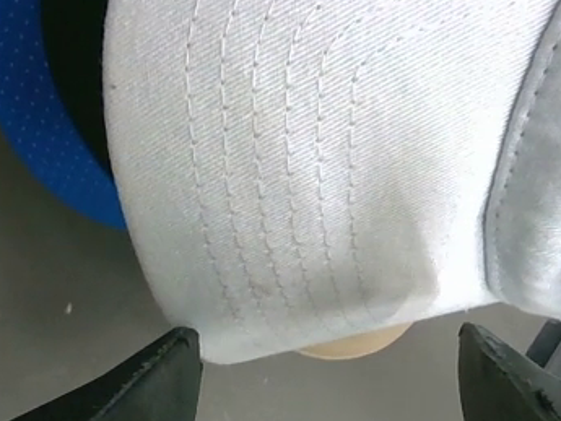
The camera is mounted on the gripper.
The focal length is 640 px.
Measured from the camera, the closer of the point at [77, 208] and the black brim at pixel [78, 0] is the black brim at pixel [78, 0].
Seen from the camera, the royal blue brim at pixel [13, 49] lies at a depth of 18.6 centimeters.
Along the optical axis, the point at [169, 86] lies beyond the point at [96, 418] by 3.7 centimeters.
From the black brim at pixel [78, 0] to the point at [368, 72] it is 9.0 centimeters.
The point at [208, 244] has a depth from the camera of 14.2 centimeters.
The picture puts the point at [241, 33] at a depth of 12.2 centimeters.
